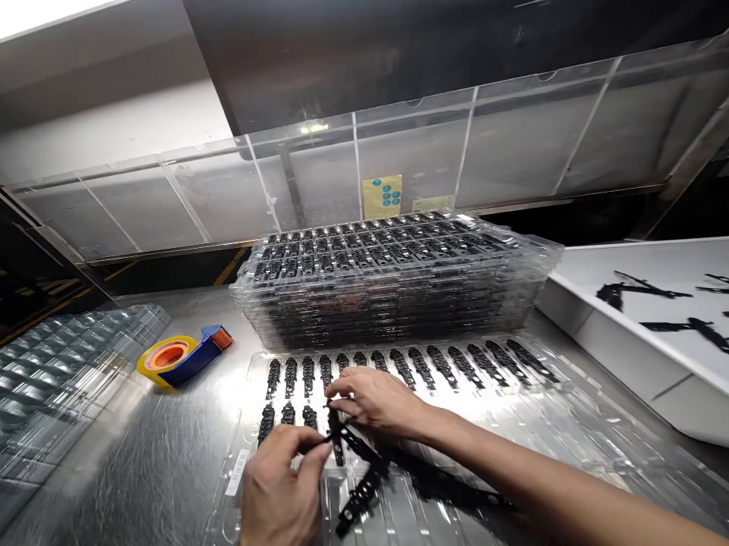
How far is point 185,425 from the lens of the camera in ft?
0.99

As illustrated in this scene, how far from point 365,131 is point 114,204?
647 mm

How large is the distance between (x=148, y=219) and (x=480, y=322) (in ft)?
2.75

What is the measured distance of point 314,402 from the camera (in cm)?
35.5

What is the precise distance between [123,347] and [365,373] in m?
0.49

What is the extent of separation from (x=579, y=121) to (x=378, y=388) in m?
0.74

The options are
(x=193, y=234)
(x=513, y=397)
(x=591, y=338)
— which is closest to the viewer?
(x=513, y=397)

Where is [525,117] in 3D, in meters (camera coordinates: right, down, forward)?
(0.289, -0.395, 0.566)

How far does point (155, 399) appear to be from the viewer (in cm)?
33.7

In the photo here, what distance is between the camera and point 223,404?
33.6 cm

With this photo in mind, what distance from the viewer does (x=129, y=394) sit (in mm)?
368

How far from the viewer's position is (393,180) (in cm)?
59.0

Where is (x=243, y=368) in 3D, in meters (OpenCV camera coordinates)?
(-0.222, 0.237, 0.398)

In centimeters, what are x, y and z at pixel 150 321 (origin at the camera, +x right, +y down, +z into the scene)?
(-50.7, 15.4, 45.6)

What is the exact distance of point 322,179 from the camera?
55.5cm

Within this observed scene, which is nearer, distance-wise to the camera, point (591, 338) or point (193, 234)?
point (591, 338)

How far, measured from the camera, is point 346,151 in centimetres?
52.4

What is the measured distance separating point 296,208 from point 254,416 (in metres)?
0.57

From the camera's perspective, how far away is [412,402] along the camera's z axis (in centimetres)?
28.4

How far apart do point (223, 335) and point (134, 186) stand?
528 millimetres

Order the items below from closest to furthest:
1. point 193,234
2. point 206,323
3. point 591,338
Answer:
point 591,338
point 206,323
point 193,234

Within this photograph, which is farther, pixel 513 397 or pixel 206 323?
pixel 206 323
